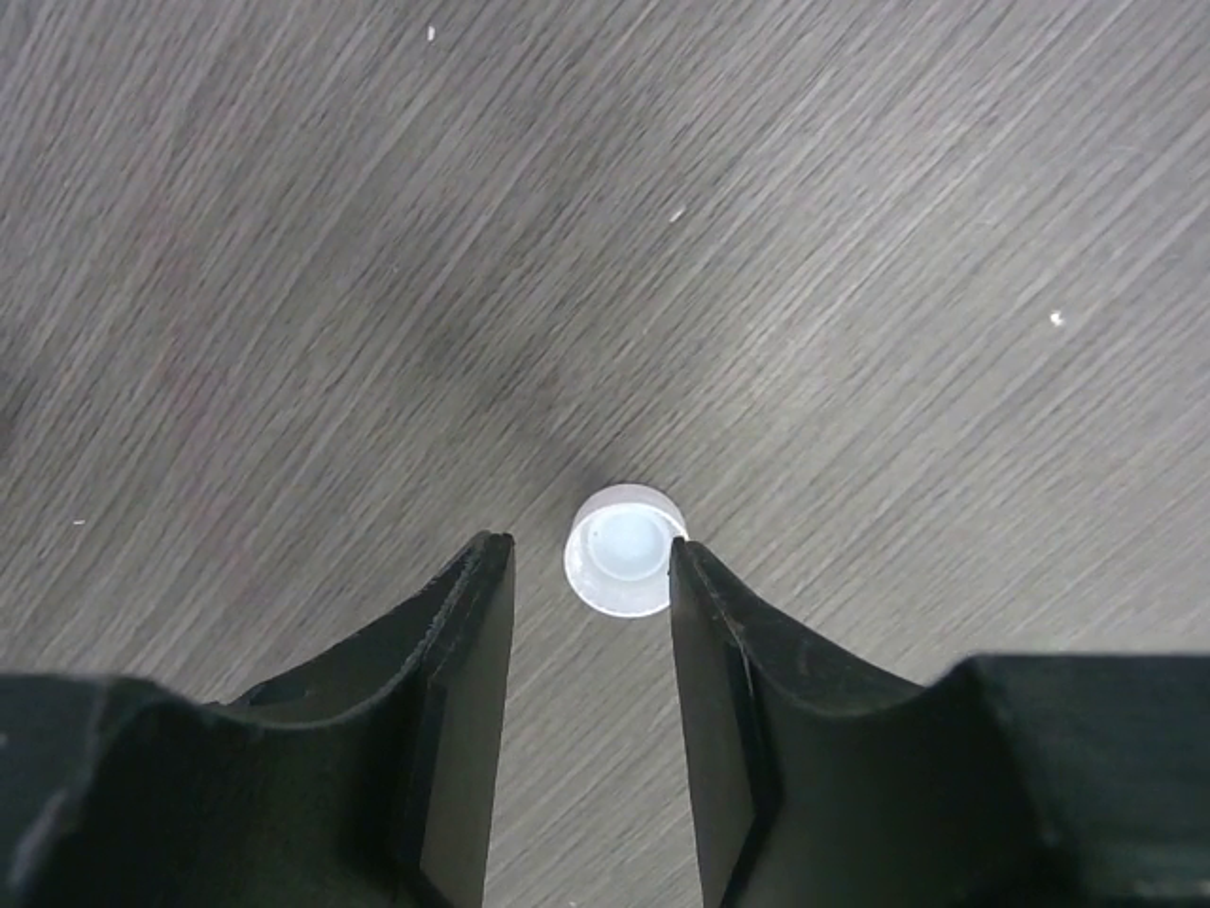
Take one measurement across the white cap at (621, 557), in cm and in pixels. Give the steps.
True span ≈ 3.3 cm
Edge pixels: (607, 614), (639, 486)
Span in pixels = √((639 - 607)² + (614 - 486)²) = 132 px
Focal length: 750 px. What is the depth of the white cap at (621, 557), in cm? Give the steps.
Distance = focal length · true span / span in pixels = 750 · 3.3 / 132 = 18.8 cm
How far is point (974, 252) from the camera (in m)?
0.165
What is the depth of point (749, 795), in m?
0.071
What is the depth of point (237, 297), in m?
0.175
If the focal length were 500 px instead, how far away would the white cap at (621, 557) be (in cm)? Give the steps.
Distance = focal length · true span / span in pixels = 500 · 3.3 / 132 = 12.5 cm
